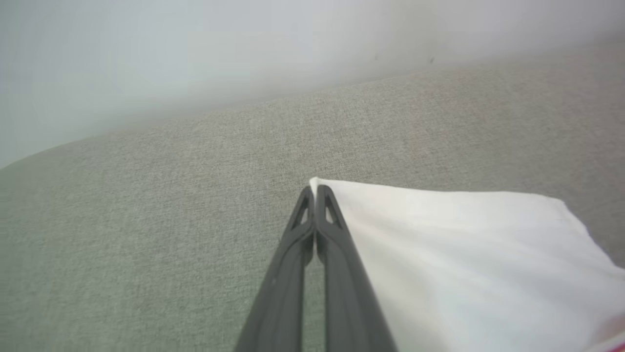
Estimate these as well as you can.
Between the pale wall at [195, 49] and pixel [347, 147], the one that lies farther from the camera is the pale wall at [195, 49].
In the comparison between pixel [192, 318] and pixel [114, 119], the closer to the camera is pixel [192, 318].
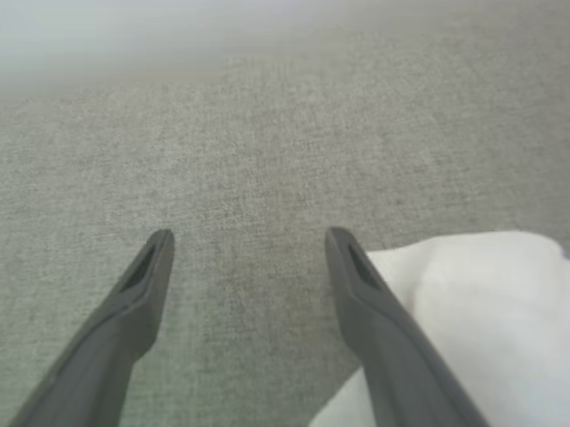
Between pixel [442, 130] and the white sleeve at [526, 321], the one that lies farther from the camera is pixel [442, 130].
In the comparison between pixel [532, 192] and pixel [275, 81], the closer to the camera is pixel [532, 192].
